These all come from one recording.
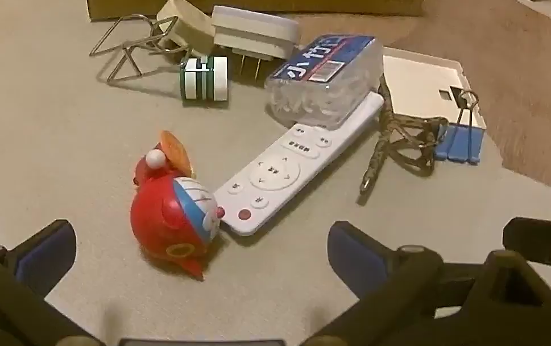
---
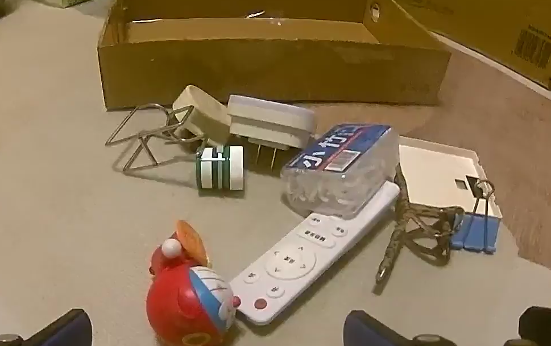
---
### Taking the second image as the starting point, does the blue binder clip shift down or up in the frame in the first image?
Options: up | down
up

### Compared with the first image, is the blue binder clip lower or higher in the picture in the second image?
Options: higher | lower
lower

